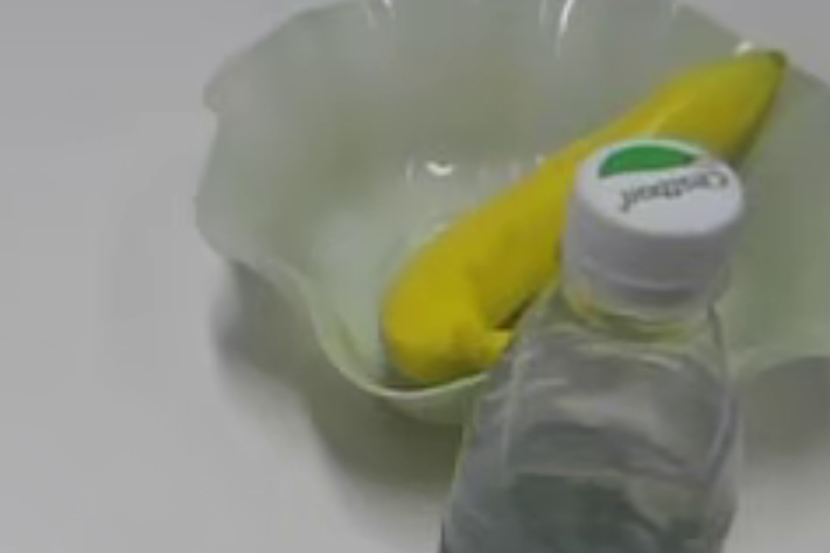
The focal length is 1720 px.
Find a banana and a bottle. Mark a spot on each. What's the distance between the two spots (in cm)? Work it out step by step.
Banana: pixel (460, 295), depth ≈ 48.1 cm
Bottle: pixel (590, 505), depth ≈ 33.7 cm
Difference across the image ≈ 6.2 cm
Depth difference = 48.1 − 33.7 = 14.4 cm
Distance = √(difference across the image² + depth difference²) = √(6.2² + 14.4²) = 15.7 cm
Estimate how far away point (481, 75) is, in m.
0.579
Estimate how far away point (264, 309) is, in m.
0.539
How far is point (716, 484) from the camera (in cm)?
33.7
